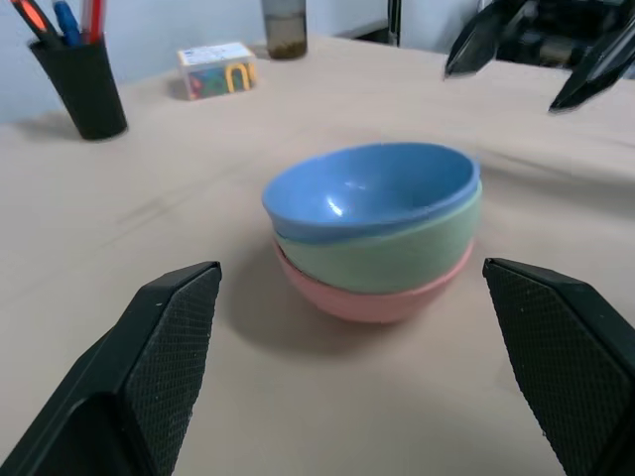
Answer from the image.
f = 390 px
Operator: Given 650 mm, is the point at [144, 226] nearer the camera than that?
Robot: Yes.
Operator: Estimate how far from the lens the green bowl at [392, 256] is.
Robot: 20.4 cm from the camera.
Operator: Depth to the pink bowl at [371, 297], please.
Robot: I'd estimate 21.9 cm.
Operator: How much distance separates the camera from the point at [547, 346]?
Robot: Estimated at 7.6 cm.
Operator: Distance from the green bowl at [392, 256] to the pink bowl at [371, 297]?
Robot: ~3.0 cm
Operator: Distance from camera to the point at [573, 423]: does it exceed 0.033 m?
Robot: Yes.
